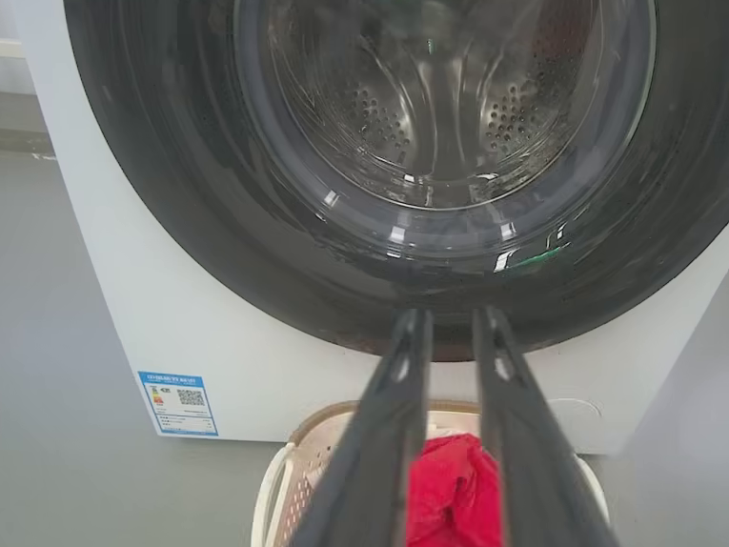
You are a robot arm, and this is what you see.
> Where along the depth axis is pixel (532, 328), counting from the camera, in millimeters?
Close to 400 mm.
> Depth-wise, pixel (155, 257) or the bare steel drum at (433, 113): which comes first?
Going with the bare steel drum at (433, 113).
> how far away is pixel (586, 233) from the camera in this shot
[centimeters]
Its depth is about 36.5 cm.
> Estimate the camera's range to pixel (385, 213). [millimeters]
Looks like 440 mm.
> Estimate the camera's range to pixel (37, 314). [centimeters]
Roughly 86.5 cm from the viewpoint.
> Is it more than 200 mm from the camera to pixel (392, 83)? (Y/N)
Y
